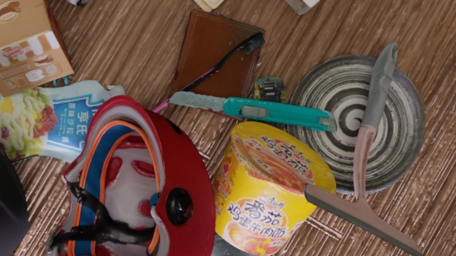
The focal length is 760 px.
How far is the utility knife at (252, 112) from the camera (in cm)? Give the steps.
Opposite edges: (170, 97), (336, 123)
Actual size across the view ≈ 20.6 cm
Apparent size = sqrt((336 - 170)^2 + (123 - 97)^2) = 168 px
Distance from the camera = focal length * actual size / apparent size = 760 * 20.6 / 168 = 93.2 cm
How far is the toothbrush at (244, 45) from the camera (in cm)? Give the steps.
Opposite edges: (152, 109), (264, 37)
Actual size across the view ≈ 16.4 cm
Apparent size = sqrt((264 - 152)^2 + (109 - 37)^2) = 133 px
Distance from the camera = focal length * actual size / apparent size = 760 * 16.4 / 133 = 93.7 cm
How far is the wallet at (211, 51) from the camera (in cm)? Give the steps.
Opposite edges: (226, 17), (205, 95)
Actual size across the view ≈ 10.3 cm
Apparent size = sqrt((226 - 205)^2 + (95 - 17)^2) = 81 px
Distance from the camera = focal length * actual size / apparent size = 760 * 10.3 / 81 = 96.6 cm
